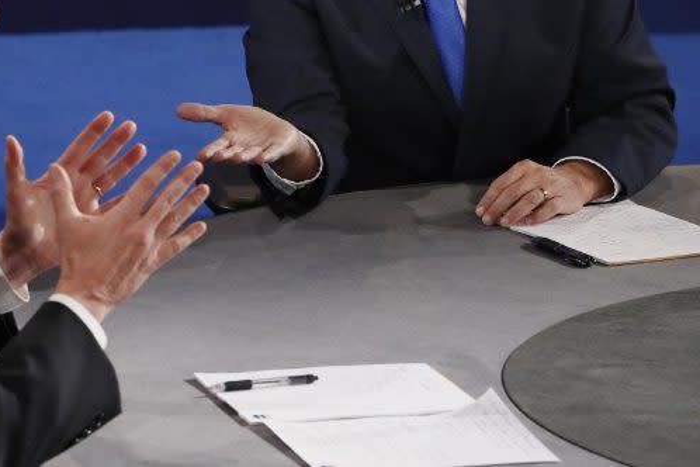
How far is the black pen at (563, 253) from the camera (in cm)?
529.7
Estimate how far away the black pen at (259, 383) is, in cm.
436.7
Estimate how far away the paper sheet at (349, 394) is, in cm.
431.2
